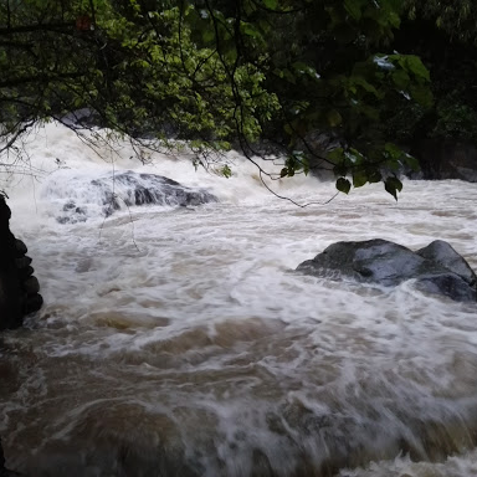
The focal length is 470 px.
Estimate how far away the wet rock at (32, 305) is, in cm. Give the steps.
Opposite edges: (34, 294), (33, 312)
True size: about 16.5 cm
Size in pixels = sqrt((34 - 33)^2 + (312 - 294)^2) = 18 px
Depth = focal length * true size / size in pixels = 470 * 16.5 / 18 = 430.8 cm
